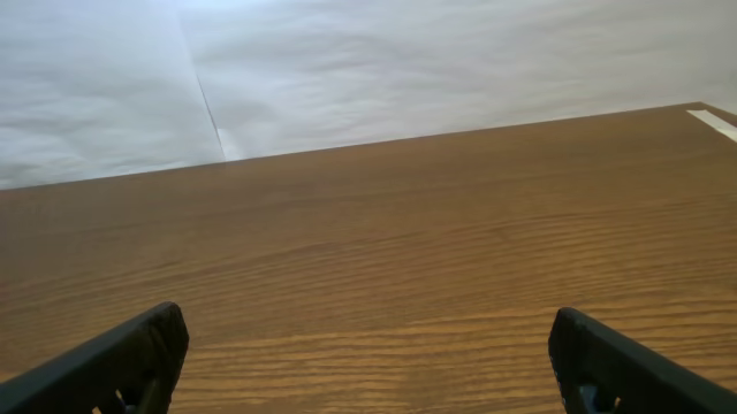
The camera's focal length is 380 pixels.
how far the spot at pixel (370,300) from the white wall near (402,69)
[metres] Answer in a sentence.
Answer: The distance separating the spot at pixel (370,300) and the white wall near (402,69) is roughly 0.379 metres.
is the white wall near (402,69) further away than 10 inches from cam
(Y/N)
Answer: Y.
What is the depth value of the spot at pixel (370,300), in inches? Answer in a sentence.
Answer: From the viewpoint of this photo, the spot at pixel (370,300) is 13.3 inches away.
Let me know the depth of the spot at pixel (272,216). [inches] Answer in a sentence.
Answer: The z-distance from the camera to the spot at pixel (272,216) is 18.7 inches.
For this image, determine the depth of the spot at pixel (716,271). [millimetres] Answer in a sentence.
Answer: The camera is separated from the spot at pixel (716,271) by 317 millimetres.
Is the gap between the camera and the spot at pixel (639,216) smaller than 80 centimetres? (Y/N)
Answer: Y.
